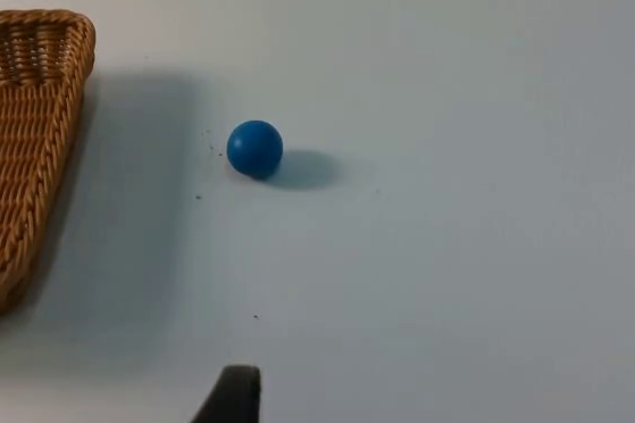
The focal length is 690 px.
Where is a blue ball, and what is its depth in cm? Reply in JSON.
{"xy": [255, 150], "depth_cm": 49.9}
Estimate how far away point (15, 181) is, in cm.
52.2
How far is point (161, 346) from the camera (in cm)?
43.5
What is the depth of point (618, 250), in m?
0.46
